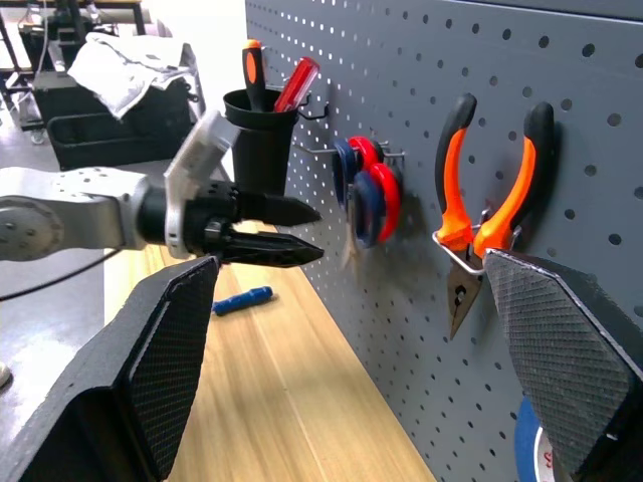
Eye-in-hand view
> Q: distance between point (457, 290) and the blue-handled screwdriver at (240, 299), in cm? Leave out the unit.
34.6
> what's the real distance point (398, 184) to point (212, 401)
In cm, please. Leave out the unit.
30.6
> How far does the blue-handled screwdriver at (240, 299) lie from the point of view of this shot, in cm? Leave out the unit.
54.8
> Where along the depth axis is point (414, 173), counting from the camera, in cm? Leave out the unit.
29.8
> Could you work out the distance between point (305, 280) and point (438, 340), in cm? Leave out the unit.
30.3
